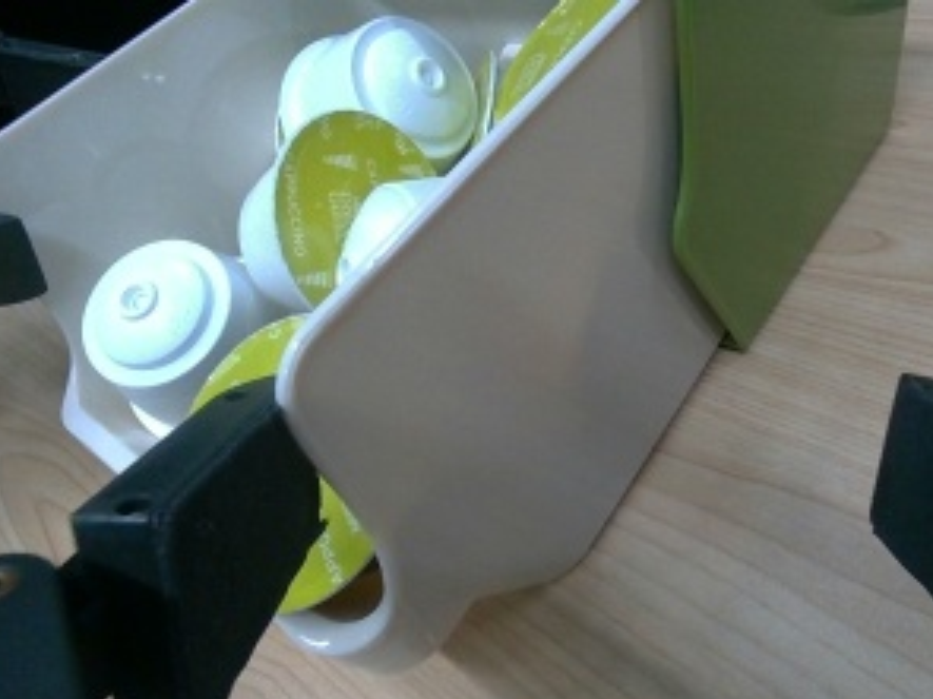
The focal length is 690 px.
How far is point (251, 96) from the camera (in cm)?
19.5
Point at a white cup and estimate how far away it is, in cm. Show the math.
Position in the image: (387, 71)
Opposite edges: (286, 73), (477, 103)
Span in pixels = sqrt((477 - 286)^2 + (103 - 73)^2) = 193 px
True span: about 5.1 cm
Distance from the camera = focal length * true span / span in pixels = 690 * 5.1 / 193 = 18.2 cm
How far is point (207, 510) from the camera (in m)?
0.06
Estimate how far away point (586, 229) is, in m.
0.11
